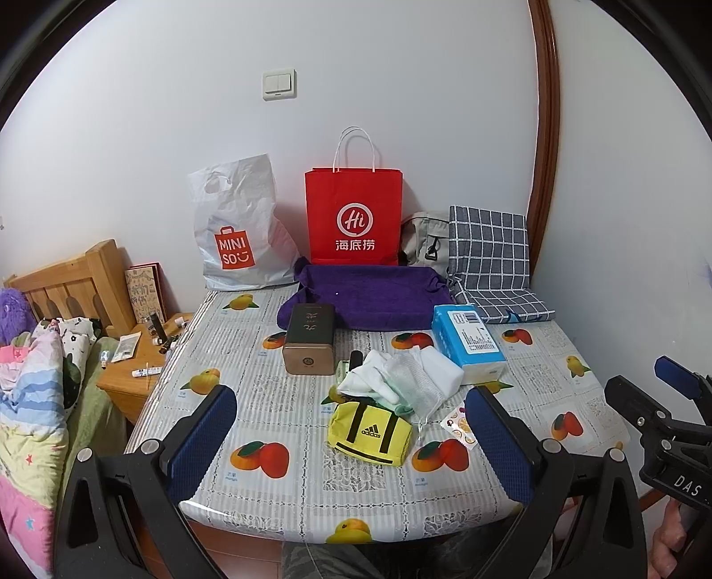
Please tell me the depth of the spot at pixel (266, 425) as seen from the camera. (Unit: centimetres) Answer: 36 centimetres.
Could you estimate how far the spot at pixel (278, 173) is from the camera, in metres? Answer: 0.66 metres.
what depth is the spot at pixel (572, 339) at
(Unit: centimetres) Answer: 62 centimetres.
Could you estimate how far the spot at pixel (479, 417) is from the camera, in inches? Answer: 4 inches.
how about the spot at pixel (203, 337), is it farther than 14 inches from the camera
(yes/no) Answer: Yes.
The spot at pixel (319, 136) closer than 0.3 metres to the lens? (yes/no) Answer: No.
